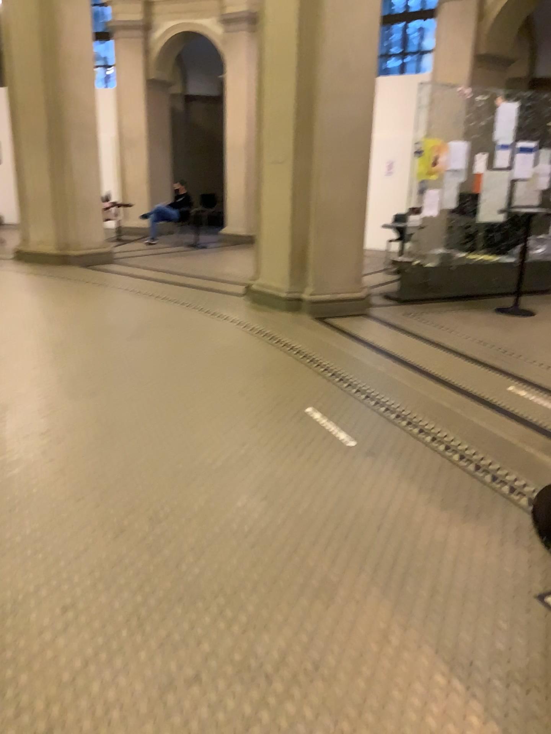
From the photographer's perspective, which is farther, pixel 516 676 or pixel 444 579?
pixel 444 579

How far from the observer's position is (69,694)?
70.1 inches

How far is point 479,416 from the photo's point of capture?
388 cm

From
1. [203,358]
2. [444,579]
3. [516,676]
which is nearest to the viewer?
[516,676]

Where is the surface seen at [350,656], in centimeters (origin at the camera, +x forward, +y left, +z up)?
(195, -24, -95)

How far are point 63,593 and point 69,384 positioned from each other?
2194 millimetres

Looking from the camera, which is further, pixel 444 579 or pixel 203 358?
pixel 203 358

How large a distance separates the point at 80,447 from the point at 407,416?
1966 millimetres

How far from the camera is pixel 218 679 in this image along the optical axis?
1842 millimetres

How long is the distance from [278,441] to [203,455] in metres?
0.45

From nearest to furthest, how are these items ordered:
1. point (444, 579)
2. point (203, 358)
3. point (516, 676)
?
point (516, 676) → point (444, 579) → point (203, 358)

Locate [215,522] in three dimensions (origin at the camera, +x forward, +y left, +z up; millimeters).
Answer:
(2652, 256, -707)

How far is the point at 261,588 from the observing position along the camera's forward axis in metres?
2.25

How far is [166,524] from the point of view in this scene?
2621 mm

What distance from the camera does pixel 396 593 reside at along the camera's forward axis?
7.34 feet

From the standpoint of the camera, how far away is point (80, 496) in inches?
111

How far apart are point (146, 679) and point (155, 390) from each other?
2.46 m

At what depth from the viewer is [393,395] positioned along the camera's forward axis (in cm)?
416

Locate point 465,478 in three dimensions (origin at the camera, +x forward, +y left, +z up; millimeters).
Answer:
(3088, -963, -606)

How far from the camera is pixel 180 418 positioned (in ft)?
12.2

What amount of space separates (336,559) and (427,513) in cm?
58

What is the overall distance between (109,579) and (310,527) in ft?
2.79

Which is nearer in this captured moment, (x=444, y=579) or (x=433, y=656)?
(x=433, y=656)
